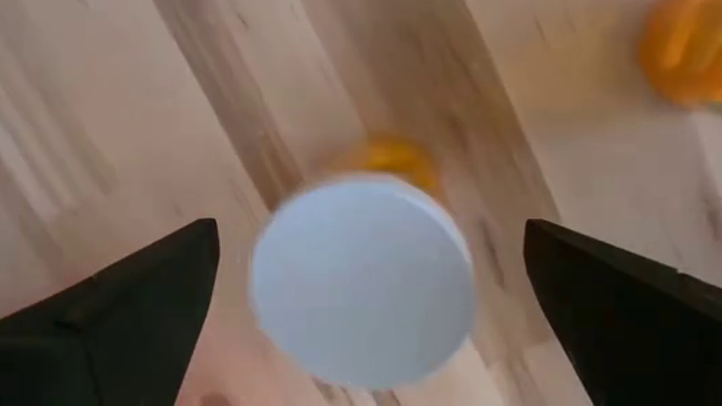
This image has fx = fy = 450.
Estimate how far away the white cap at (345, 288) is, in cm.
8.9
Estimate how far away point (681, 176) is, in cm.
13.3
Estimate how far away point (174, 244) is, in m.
0.089
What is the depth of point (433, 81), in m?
0.139
